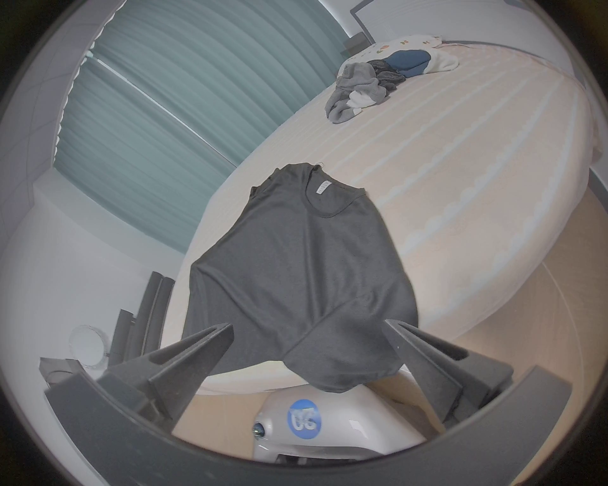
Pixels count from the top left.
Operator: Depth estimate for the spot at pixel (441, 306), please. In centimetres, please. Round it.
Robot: About 12 cm
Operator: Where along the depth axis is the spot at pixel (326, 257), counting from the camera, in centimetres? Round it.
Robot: About 22 cm
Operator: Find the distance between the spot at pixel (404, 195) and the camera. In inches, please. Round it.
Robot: About 8 in
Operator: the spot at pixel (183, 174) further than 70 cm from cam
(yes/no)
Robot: Yes
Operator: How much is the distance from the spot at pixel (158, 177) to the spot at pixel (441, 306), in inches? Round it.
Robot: About 91 in
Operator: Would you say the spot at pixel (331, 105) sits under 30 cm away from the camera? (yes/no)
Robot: No
